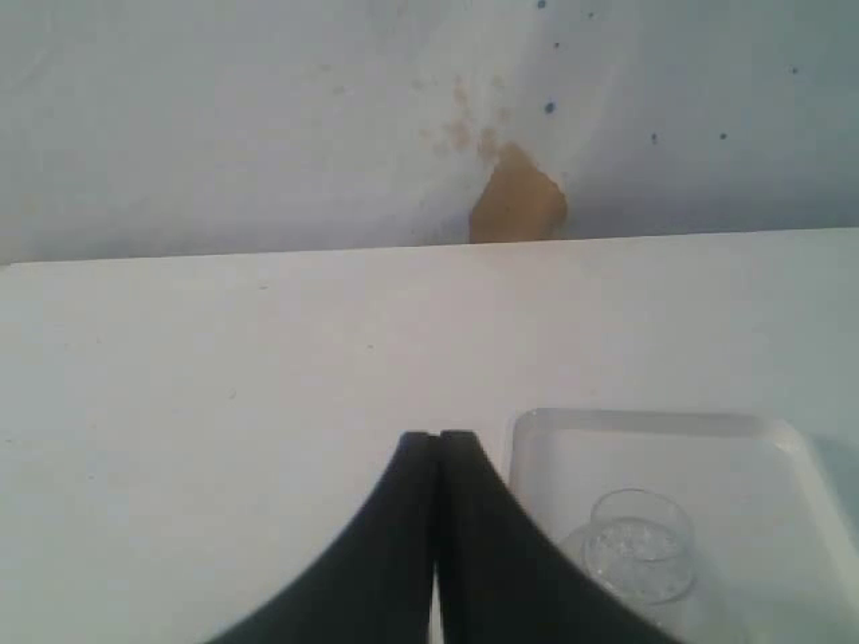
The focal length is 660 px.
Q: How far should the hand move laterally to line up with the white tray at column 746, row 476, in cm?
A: Should be 17.9 cm to the right.
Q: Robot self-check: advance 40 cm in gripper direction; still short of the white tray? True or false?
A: false
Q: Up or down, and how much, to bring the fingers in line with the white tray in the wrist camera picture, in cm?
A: Just 15.8 cm down.
